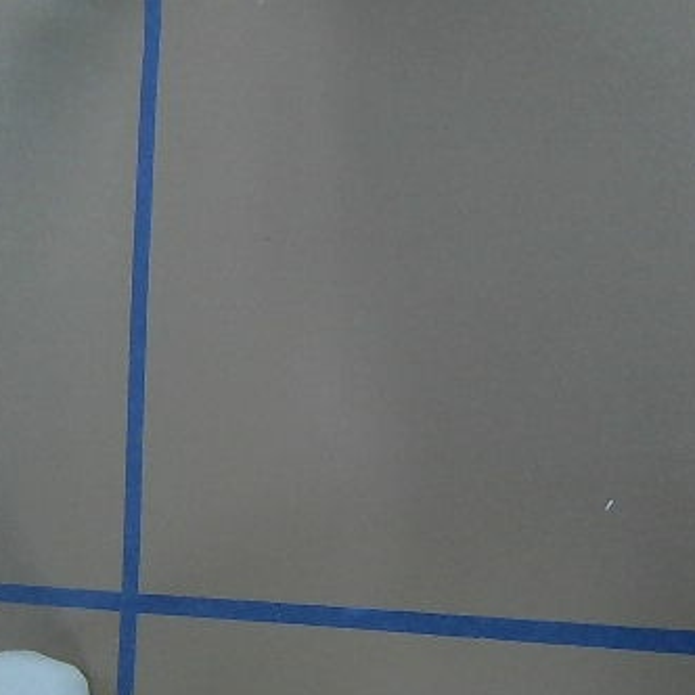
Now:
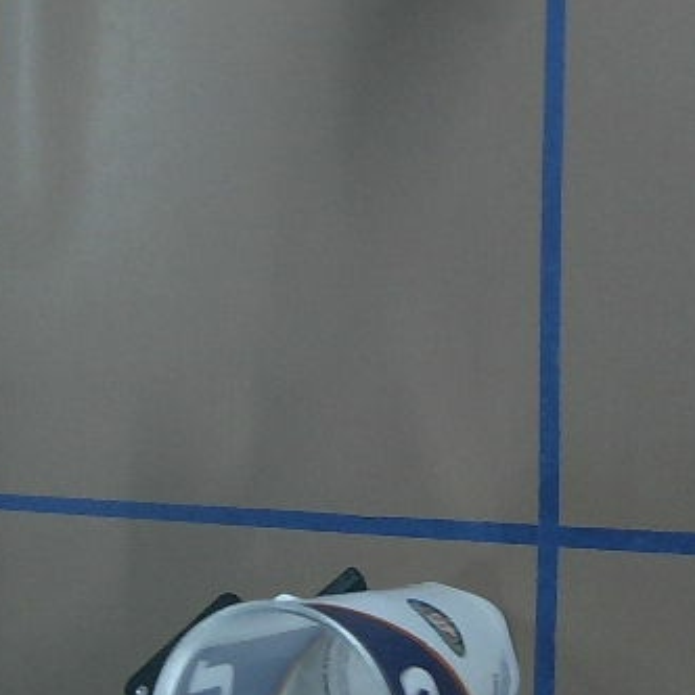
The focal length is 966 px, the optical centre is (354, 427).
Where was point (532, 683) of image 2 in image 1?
out of view
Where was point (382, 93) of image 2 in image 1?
[2, 180]
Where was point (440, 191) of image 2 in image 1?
[49, 277]
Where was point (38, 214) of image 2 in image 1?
out of view
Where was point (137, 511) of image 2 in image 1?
out of view
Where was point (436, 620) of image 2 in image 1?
out of view
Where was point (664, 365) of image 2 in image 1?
[224, 447]
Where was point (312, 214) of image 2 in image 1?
out of view
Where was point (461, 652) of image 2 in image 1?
out of view
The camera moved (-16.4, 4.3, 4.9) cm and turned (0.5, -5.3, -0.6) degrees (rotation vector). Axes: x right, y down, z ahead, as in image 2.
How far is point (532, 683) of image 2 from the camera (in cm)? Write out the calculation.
Same point in image 1: out of view, so can't triangulate
Estimated depth ≈ 45.5 cm
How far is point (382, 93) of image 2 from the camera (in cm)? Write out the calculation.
Same point in image 1: (2, 180)
Lens distortion: small
Without the rotation = (2, 180) rotated by (-0.5, 5.3, 0.6) degrees = (103, 193)
Disparity in x = 103 − 382 = -279 px
Pixels from centre = 103 − 354 = -251 px
Depth = (focal length × move right − pixels from centre × move ahead) / disparity = (966 × (-16.4) − (-251) × 4.9) / (-279) = (-15842.4 − (-1229.9)) / (-279) = -14612.5 / (-279) = 52.4 cm
